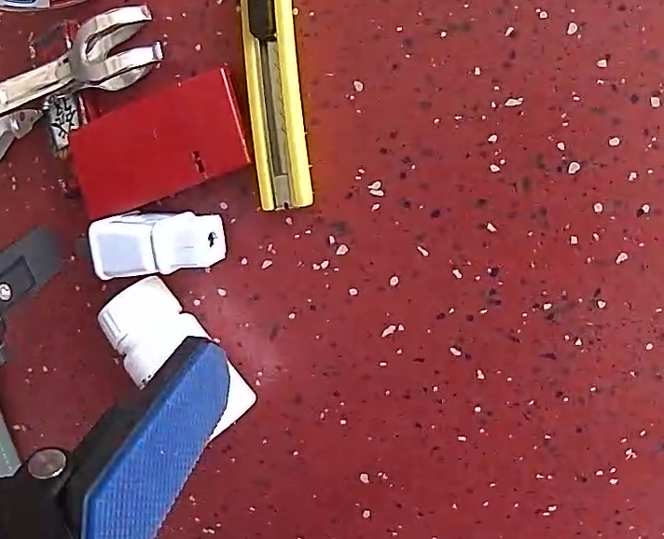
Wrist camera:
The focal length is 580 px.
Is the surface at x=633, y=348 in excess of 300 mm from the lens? No.
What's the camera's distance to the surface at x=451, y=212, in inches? 7 in or so.
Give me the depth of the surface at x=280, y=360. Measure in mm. It's roughly 207 mm from the lens.
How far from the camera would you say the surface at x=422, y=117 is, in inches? Approximately 7 in.
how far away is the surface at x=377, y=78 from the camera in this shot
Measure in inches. 7 in.
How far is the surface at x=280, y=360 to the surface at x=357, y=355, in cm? 3 cm
